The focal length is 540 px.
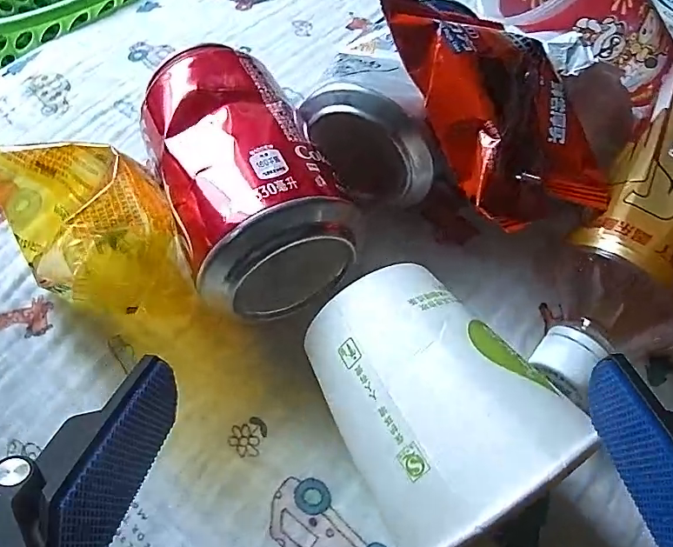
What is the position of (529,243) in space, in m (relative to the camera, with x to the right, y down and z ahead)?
(0.090, -0.013, 0.240)

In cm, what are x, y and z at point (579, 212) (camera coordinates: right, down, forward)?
(9.5, -2.2, 19.4)

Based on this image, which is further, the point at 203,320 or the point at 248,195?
the point at 203,320

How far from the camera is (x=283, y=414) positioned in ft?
0.636

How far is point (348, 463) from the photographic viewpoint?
18.5cm

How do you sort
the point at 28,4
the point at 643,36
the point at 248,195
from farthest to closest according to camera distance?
the point at 28,4 > the point at 643,36 > the point at 248,195

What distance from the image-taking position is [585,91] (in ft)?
0.696

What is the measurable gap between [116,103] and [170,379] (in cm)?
21.8

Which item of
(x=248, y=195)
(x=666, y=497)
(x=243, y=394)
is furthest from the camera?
(x=243, y=394)

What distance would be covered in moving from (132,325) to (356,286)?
100 mm

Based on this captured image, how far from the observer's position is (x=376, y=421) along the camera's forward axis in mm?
146

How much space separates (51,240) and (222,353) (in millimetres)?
78

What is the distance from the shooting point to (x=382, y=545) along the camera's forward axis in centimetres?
17.0

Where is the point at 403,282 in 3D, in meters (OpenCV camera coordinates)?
(0.021, 0.003, 0.165)

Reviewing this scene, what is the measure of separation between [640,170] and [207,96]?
0.172 metres

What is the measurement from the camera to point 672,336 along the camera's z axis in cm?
17.1

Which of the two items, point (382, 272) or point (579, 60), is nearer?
point (382, 272)

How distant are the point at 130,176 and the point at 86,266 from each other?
0.122 ft

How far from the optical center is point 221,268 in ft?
0.551

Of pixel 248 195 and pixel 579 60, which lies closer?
pixel 248 195

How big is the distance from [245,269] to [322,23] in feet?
0.745

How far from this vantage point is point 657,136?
0.188m

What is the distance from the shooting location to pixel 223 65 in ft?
0.662
